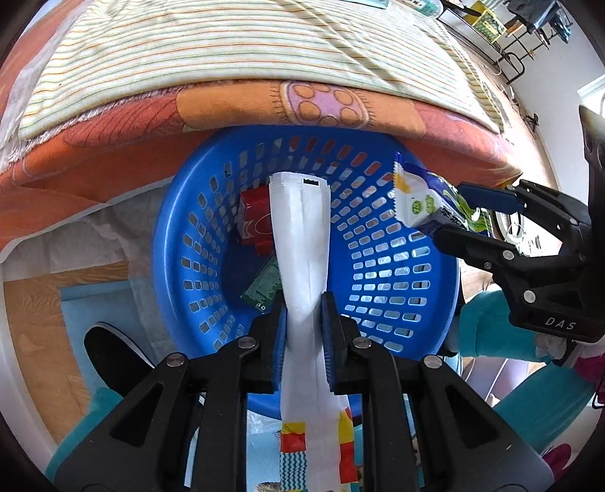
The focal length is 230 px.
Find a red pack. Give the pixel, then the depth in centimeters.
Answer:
[253,223], 29.9 centimeters

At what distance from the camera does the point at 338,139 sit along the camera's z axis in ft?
0.680

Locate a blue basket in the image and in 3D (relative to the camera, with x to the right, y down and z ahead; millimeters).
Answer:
(397, 265), at (113, 31, 263)

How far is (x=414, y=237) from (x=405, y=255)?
0.026 meters

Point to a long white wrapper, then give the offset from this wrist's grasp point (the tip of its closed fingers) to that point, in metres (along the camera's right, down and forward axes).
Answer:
(300,235), offset (-0.001, -0.037, -0.008)

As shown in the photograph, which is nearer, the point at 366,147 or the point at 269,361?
the point at 269,361

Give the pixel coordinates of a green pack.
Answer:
(264, 284)

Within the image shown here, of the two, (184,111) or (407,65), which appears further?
(407,65)

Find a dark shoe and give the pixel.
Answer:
[110,356]

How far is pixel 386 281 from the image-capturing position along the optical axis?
279mm

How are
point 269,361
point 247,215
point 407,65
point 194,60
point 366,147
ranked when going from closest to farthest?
point 269,361, point 194,60, point 407,65, point 366,147, point 247,215

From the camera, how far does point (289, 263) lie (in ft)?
0.375

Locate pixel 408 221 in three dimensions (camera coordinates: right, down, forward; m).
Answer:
(0.059, -0.010, 0.122)

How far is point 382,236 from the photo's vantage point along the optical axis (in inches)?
11.25

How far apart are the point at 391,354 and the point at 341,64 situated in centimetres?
16.3

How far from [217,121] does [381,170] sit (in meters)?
0.179

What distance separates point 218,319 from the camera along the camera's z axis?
0.712 ft

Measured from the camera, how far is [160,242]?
12.7cm

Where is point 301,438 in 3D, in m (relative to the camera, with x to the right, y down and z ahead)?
(-0.001, 0.099, 0.084)

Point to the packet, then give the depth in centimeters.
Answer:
[420,200], 11.9 centimeters

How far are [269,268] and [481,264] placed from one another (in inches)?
10.66

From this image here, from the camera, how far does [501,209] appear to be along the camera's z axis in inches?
5.12

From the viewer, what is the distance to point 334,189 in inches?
11.70
